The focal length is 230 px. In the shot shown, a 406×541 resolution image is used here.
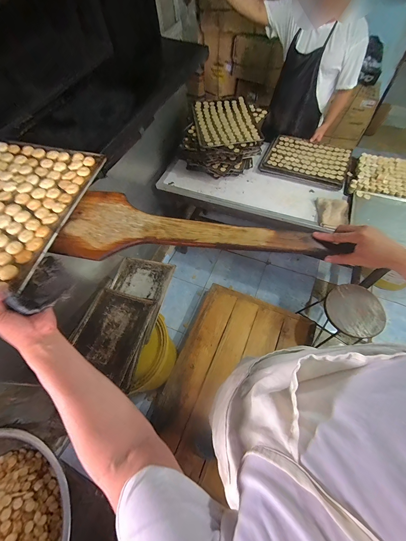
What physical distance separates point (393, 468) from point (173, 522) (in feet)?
0.616

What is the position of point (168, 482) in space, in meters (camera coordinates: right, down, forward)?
(-0.038, 0.234, 0.249)

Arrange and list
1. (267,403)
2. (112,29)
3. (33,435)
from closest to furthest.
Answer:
(267,403)
(33,435)
(112,29)

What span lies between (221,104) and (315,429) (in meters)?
1.643

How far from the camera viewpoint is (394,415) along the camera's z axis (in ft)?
0.588

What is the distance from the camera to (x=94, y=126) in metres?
0.746

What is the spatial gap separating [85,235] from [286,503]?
0.545 meters

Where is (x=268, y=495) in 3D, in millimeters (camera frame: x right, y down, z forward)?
(54, 187, 188)

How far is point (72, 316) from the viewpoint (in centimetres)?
115.6

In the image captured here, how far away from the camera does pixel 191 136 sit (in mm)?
1254

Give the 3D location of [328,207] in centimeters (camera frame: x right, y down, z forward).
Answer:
(66.3, -33.4, 119.7)

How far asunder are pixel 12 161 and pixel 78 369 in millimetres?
619

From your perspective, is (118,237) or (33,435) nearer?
(118,237)

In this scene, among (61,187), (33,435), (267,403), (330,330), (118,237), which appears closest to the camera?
(267,403)

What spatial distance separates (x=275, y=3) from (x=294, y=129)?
0.637 meters

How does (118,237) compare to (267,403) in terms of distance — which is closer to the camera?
(267,403)

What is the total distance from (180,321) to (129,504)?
1543 millimetres

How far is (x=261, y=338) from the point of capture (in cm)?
155.9

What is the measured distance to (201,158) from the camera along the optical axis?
4.190ft

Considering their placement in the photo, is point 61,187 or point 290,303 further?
point 290,303

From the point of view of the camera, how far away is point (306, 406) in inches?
10.34

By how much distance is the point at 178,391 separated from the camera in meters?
1.379

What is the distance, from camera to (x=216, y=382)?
4.582 ft
